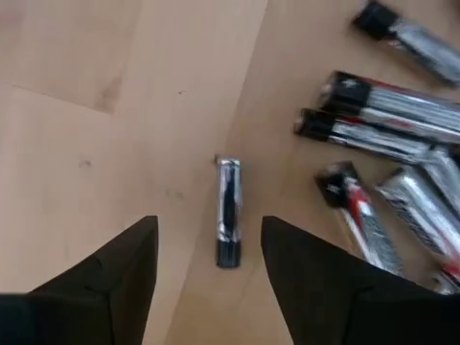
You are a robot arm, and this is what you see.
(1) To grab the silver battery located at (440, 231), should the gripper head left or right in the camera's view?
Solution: right
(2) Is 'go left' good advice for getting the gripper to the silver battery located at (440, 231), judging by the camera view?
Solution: no
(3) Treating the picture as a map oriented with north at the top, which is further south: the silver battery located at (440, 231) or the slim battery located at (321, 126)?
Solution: the silver battery
